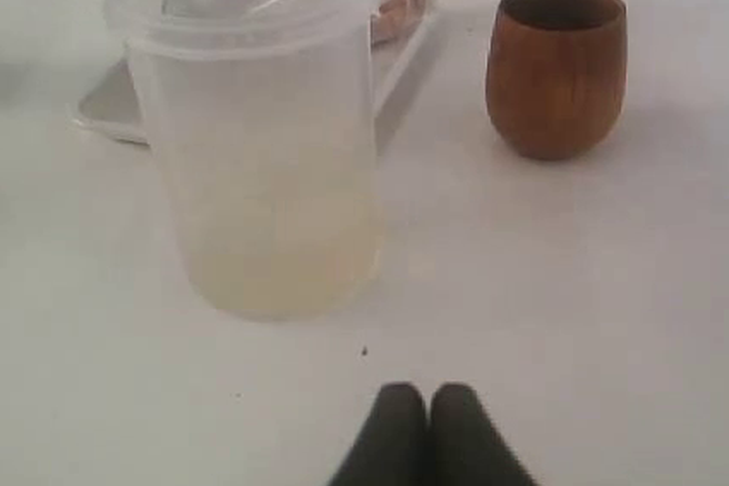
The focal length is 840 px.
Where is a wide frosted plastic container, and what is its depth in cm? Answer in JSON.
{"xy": [246, 28], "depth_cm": 27.9}
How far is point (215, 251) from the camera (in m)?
0.349
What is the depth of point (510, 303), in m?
0.378
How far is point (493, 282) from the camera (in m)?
0.390
